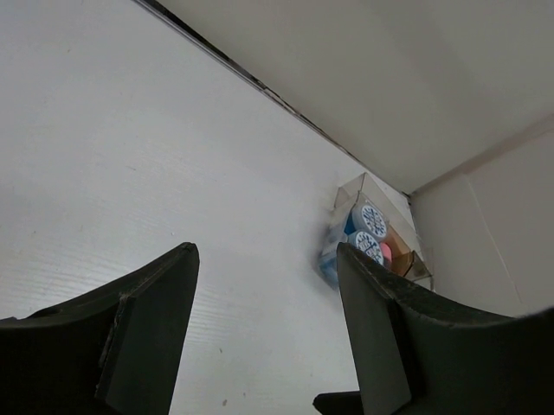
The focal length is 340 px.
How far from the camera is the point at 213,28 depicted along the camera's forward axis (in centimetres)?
56.3

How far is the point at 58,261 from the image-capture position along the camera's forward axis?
0.267 meters

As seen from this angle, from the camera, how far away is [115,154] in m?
0.346

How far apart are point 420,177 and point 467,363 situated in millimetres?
943

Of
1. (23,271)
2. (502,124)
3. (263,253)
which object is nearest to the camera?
(23,271)

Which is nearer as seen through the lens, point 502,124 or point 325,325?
point 325,325

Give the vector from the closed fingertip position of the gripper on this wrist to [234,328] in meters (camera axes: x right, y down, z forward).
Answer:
(-0.042, 0.107, 0.207)

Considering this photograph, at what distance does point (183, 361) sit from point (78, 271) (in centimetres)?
12.1

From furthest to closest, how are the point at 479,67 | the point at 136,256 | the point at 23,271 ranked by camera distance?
the point at 479,67 > the point at 136,256 > the point at 23,271

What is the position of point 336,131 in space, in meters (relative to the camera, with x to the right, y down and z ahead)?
(0.129, -0.183, 0.767)

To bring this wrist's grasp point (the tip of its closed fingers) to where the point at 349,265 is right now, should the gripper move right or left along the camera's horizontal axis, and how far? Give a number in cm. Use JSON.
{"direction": "right", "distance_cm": 3.1}

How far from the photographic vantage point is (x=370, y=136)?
2.576ft

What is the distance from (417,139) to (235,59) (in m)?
0.462

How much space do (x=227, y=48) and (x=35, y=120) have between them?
1.243ft

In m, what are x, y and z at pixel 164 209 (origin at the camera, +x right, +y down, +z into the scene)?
(-0.122, -0.003, 0.358)

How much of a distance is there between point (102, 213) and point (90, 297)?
25.2cm

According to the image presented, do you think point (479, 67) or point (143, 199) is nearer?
point (143, 199)

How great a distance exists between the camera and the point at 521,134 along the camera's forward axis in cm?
79.3

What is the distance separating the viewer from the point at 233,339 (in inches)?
13.79

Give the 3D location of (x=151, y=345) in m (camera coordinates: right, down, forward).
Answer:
(-0.036, 0.038, 0.095)

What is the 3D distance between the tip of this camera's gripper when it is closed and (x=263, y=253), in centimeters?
29.0

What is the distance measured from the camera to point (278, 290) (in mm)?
426

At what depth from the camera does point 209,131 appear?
0.467m

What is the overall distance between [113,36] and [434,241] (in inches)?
32.65

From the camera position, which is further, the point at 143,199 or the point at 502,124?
the point at 502,124

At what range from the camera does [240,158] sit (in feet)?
1.602

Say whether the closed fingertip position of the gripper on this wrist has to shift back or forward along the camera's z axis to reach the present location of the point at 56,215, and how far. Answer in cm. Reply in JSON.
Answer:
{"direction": "forward", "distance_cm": 13.1}
